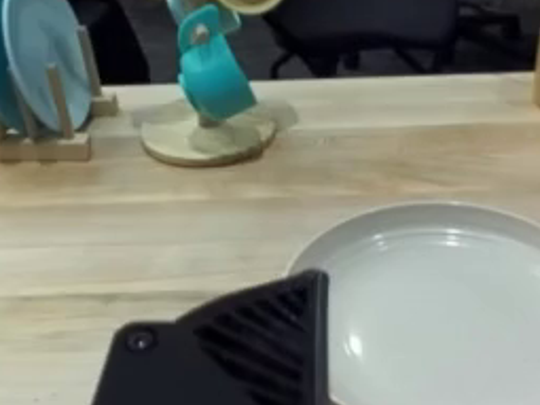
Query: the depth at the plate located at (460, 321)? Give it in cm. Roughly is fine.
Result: Roughly 40 cm.
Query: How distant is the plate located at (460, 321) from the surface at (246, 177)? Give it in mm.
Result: 183 mm
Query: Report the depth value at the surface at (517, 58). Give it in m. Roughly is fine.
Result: 2.38 m, roughly.
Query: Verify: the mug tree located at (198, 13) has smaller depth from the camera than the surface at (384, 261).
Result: no
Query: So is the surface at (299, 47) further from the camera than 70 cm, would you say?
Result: yes
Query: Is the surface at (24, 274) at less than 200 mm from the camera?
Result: no
